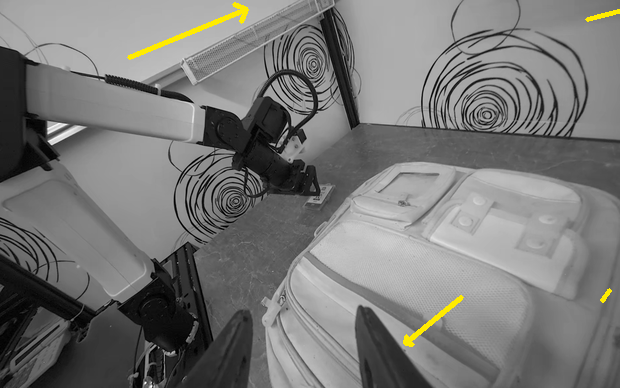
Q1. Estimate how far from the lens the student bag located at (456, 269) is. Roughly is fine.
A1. Somewhere near 22cm.

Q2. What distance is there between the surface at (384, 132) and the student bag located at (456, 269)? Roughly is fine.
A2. Close to 58cm.

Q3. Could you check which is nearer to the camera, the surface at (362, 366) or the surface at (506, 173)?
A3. The surface at (362, 366) is in front.

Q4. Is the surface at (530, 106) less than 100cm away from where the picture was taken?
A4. yes

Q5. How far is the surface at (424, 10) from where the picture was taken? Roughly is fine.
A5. 54cm from the camera.

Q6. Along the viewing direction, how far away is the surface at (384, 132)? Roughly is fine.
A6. Its depth is about 73cm.

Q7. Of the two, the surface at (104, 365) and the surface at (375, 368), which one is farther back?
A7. That's the surface at (104, 365).

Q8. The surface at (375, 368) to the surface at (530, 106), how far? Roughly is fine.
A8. About 65cm.

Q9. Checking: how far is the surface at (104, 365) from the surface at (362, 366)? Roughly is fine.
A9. It comes to 62cm.

